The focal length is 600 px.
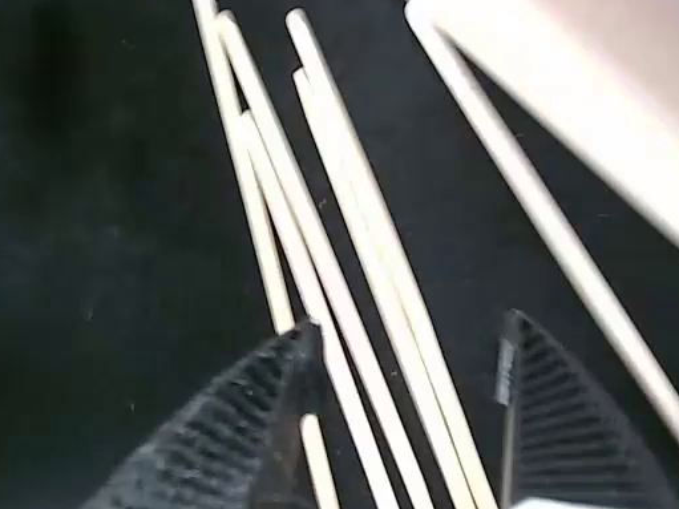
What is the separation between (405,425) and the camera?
0.19m

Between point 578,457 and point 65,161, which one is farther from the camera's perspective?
point 65,161

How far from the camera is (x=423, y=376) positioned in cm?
19.2

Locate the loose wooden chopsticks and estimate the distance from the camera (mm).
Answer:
(322,254), 201 mm

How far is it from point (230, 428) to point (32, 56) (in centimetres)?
17.7

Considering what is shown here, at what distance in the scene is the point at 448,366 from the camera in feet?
0.63

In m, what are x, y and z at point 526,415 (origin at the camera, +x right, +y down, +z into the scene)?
(0.031, 0.027, 0.100)

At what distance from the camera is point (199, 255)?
203 mm

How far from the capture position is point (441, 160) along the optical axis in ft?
0.67

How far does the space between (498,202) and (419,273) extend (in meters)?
0.04

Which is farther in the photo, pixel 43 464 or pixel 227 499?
pixel 43 464

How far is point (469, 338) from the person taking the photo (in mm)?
194

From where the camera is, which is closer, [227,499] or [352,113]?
[227,499]

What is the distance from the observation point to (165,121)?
0.21 m

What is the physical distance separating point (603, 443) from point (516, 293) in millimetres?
106

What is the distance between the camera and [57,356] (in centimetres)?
20.0

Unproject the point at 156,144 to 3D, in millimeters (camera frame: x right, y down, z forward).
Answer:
(-63, -38, 210)

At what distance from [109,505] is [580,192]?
0.17 m
